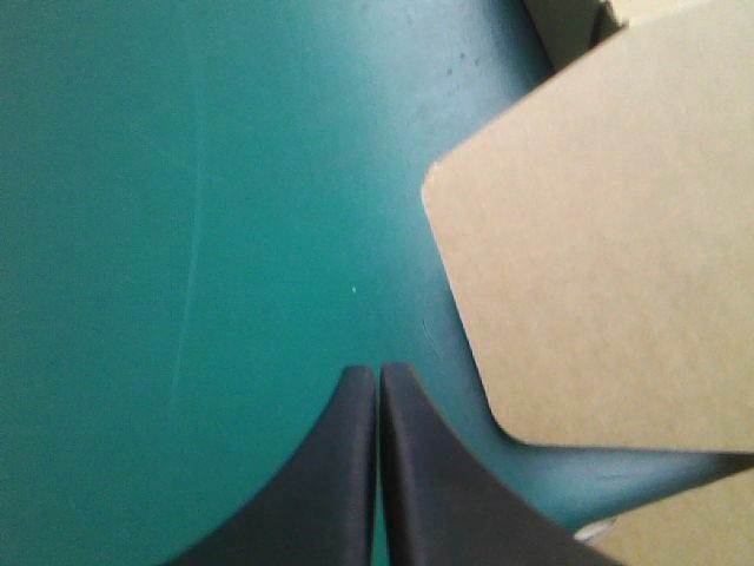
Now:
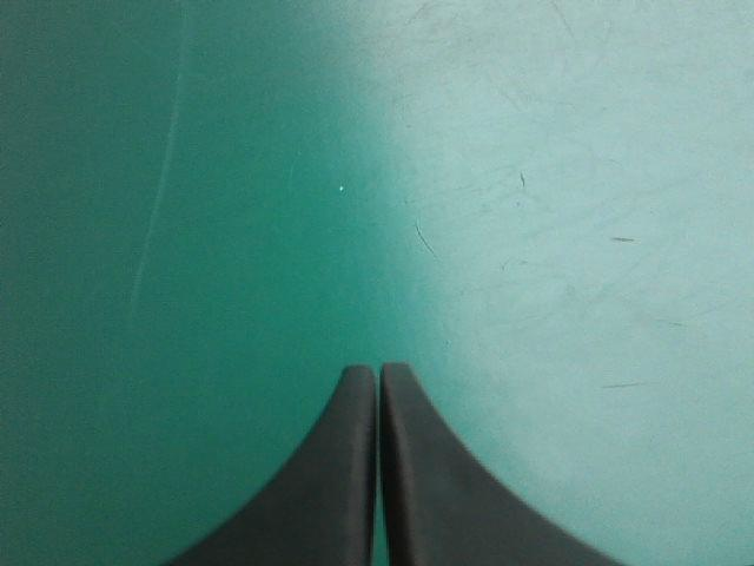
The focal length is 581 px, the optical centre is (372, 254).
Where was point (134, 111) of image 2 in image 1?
[161, 214]
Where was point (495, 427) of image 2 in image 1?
hidden
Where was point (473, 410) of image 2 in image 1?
hidden
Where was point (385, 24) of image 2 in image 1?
[382, 120]
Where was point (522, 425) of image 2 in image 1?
hidden
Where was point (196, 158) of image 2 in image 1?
[221, 259]
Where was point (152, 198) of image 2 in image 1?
[186, 299]
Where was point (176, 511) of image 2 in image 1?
out of view
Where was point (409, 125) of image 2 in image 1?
[410, 221]
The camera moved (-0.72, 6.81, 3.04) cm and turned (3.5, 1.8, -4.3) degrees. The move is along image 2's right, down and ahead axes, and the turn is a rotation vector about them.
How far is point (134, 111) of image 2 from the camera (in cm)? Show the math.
In image 1: (161, 214)
Lens distortion: small
Without the rotation = (161, 214) rotated by (-3.5, -1.8, 4.3) degrees = (143, 233)
Parallax in y = 233 - 111 = 122 px
Pixels from centre = 233 - 254 = -21 px
Depth = (focal length × move down - pixels from centre × move ahead) / parallax = (581 × 6.81 - (-21) × 3.04) / 122 = (3956.61 - (-63.84)) / 122 = 4020.45 / 122 = 33.0 cm
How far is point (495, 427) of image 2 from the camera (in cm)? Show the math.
In image 1: hidden, so can't triangulate
Depth ≈ 23.4 cm
